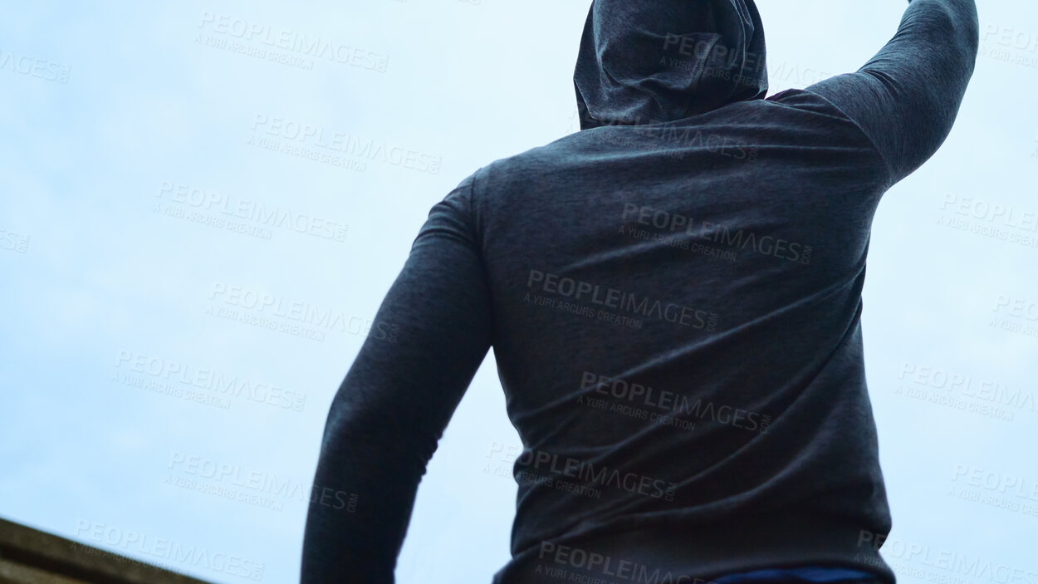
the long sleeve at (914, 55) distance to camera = 1.61 m
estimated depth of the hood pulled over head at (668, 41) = 1.61 m
